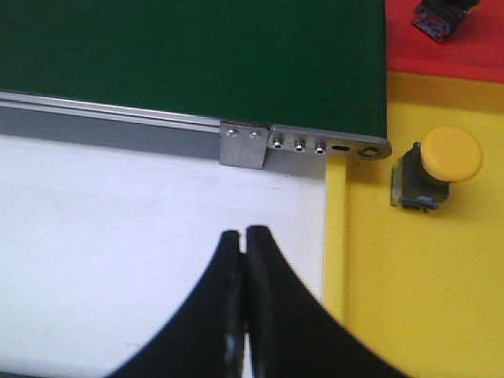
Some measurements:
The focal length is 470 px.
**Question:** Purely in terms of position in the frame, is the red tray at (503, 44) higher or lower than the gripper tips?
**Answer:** In the frame, the red tray at (503, 44) appears higher than the gripper tips.

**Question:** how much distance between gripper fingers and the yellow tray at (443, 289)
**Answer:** I estimate 26.7 centimetres.

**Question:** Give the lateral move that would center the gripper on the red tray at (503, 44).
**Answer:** Something like 23.1 centimetres to the right.

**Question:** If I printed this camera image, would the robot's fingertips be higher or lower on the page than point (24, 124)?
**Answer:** In the camera image, the robot's fingertips appear lower than point (24, 124).

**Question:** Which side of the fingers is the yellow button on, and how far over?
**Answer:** Close to 12.7 centimetres to the right.

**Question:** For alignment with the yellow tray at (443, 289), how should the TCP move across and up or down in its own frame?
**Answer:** You'd move 13.7 centimetres to the right and 14.5 centimetres down.

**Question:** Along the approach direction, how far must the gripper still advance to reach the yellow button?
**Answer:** Approx. 17.6 centimetres.

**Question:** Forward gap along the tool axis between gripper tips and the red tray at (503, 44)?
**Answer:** About 33.4 centimetres.

